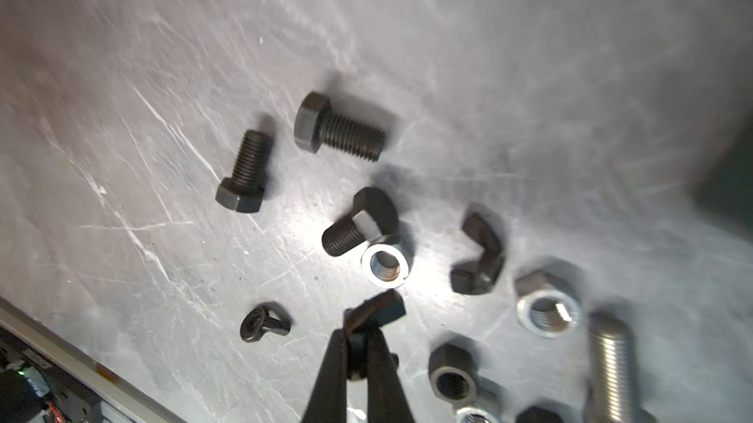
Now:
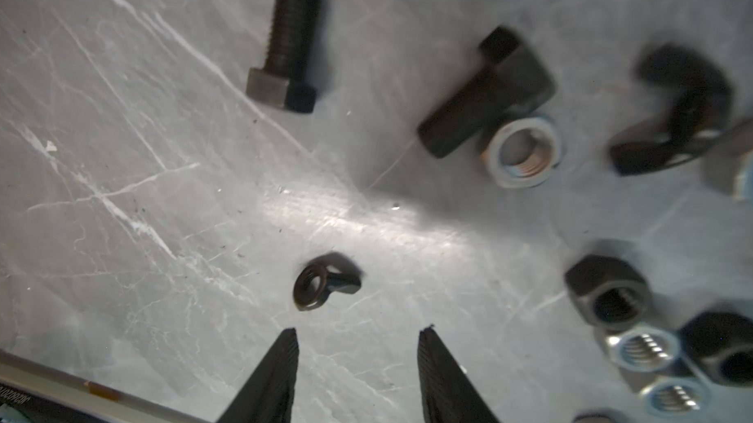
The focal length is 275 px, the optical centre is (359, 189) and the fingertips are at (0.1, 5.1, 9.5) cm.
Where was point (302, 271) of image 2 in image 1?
[251, 311]
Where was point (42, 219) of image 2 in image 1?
[88, 235]
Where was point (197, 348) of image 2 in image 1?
[176, 353]
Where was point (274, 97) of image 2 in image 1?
[230, 204]
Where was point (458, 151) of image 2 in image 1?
[347, 254]
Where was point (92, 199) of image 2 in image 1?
[122, 229]
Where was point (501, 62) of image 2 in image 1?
[355, 215]
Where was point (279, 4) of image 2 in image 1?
[242, 149]
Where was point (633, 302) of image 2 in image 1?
[464, 387]
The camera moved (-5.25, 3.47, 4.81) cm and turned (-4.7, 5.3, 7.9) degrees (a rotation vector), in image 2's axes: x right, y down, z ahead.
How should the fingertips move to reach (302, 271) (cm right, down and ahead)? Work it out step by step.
Match in image 1: (251, 311)
Lens distortion: small
Without the rotation = (251, 311) rotated by (4.7, -5.3, -7.9) degrees = (242, 304)
Parallax in x = 242 - 302 = -60 px
Pixels from centre = 242 - 359 = -117 px
Depth = (focal length * move right - pixels from centre * move ahead) / parallax = (275 * (-5.25) - (-117) * 4.81) / (-60) = (-1443.75 - (-562.77)) / (-60) = -880.98 / (-60) = 14.7 cm
Right of the camera ≈ -3.0 cm
Down from the camera ≈ 4.1 cm
Offset = (right, down, depth) - fingertips = (-3.0, 4.1, 14.7) - (0.1, 5.1, 9.5) = (-3.1, -1.0, 5.2) cm
Would the fingertips close on that exact spot? no
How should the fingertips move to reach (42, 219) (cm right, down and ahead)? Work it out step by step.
Match in image 1: (88, 235)
Lens distortion: small
Without the rotation = (88, 235) rotated by (4.7, -5.3, -7.9) degrees = (47, 257)
Parallax in y = 257 - 219 = 38 px
Pixels from centre = 257 - 189 = 68 px
Depth = (focal length * move down - pixels from centre * move ahead) / parallax = (275 * 3.47 - 68 * 4.81) / 38 = (954.25 - 327.08) / 38 = 627.17 / 38 = 16.5 cm
Right of the camera = (x - centre x) * depth / focal length = (42 - 359) * 16.5 / 275 = -19.0 cm
Down from the camera = (y - centre y) * depth / focal length = (219 - 189) * 16.5 / 275 = 1.8 cm
Offset = (right, down, depth) - fingertips = (-19.0, 1.8, 16.5) - (0.1, 5.1, 9.5) = (-19.1, -3.3, 7.0) cm
Would the fingertips close on that exact spot? no
